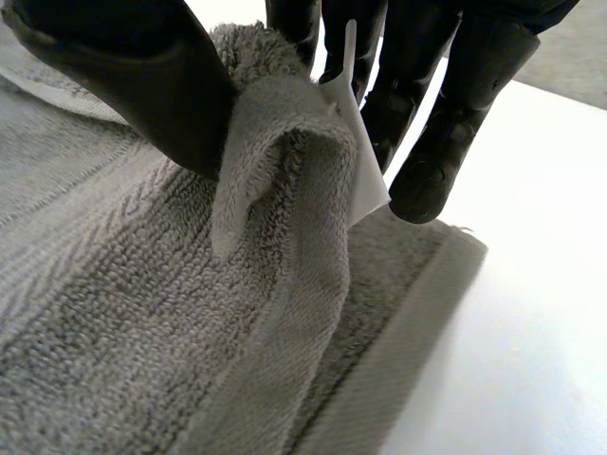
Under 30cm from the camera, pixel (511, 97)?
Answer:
no
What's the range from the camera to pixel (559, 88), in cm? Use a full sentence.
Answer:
Along the camera's viewing axis, pixel (559, 88) is 47.5cm out.
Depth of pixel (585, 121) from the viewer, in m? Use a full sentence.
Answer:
Relative to the camera, pixel (585, 121) sits at a depth of 0.416m.
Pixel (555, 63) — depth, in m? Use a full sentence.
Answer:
The estimated depth of pixel (555, 63) from the camera is 0.466m.
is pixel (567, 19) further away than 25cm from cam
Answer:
yes
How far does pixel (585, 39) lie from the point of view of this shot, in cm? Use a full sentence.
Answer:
The depth of pixel (585, 39) is 44.0cm.
